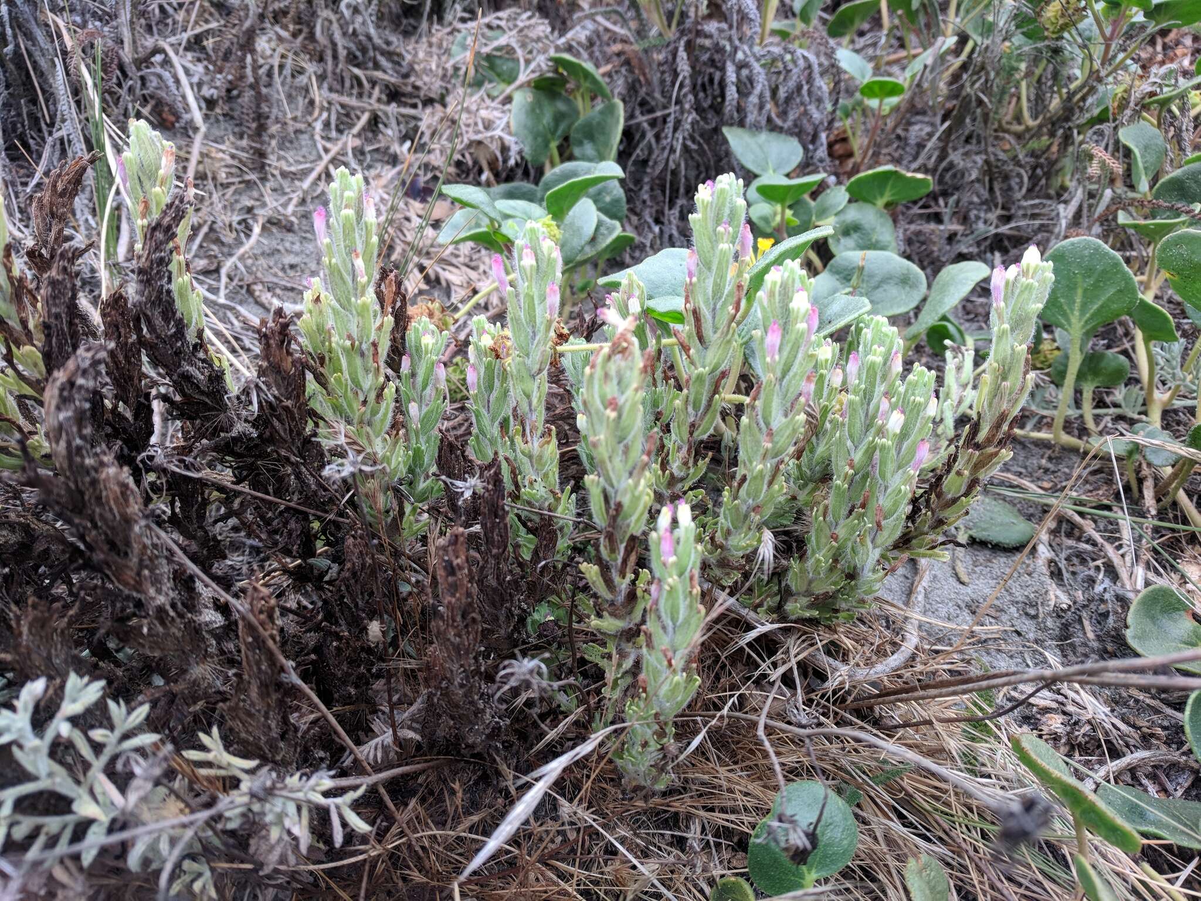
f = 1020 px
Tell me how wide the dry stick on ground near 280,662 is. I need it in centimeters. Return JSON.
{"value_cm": 0.3}
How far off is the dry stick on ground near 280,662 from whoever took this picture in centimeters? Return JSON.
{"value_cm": 34.1}
